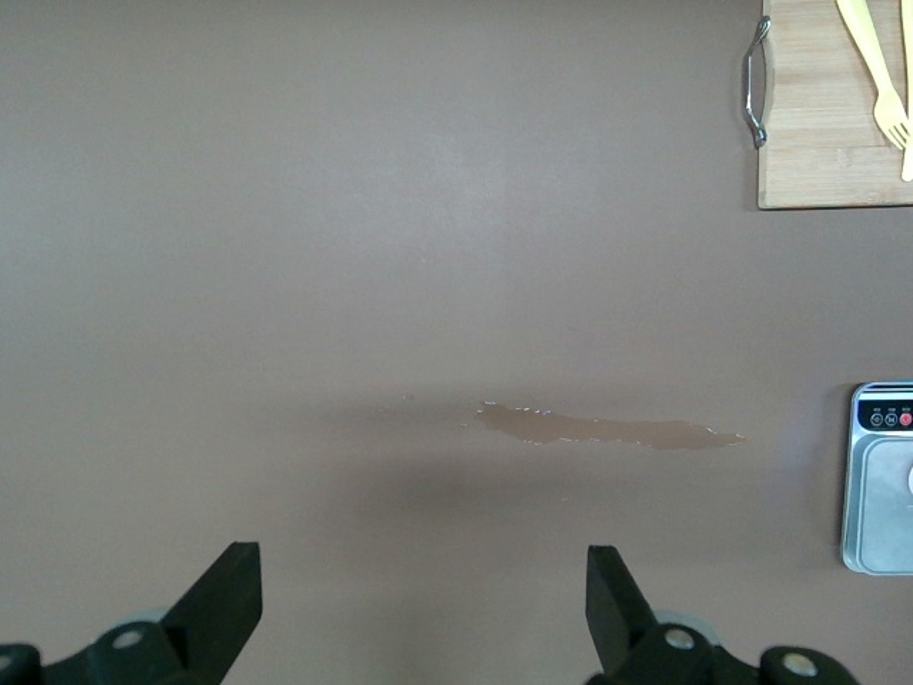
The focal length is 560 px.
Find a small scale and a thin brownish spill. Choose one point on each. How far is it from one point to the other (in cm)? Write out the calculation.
Small scale: at (879, 467), depth ≈ 54.8 cm
Thin brownish spill: at (537, 427), depth ≈ 58.1 cm
Difference in the image plane ≈ 34.0 cm
Depth difference = 58.1 − 54.8 = 3.3 cm
Distance = √(difference in the image plane² + depth difference²) = √(34.0² + 3.3²) = 34.2 cm
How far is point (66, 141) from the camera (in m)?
0.550
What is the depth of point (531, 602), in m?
0.606
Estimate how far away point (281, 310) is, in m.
0.569
